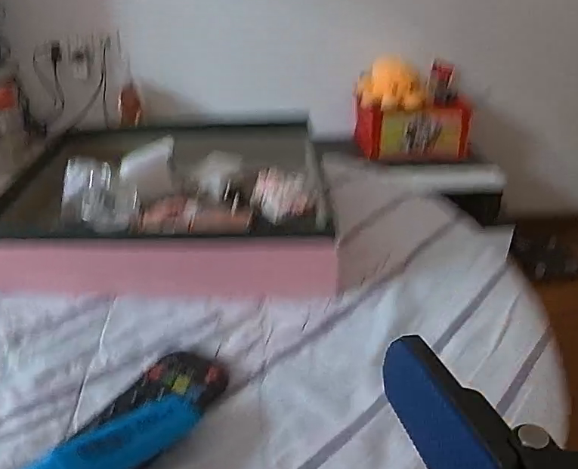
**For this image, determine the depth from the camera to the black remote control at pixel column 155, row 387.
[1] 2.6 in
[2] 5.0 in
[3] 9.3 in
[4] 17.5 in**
3

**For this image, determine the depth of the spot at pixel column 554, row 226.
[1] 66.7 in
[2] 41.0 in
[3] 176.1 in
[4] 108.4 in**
1

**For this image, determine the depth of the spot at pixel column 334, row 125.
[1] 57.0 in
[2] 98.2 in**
1

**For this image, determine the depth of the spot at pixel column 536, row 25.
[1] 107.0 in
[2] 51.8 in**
2

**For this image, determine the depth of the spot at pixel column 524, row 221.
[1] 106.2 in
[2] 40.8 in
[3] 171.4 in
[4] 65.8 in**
4

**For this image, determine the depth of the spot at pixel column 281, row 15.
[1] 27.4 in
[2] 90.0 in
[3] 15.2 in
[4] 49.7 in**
4

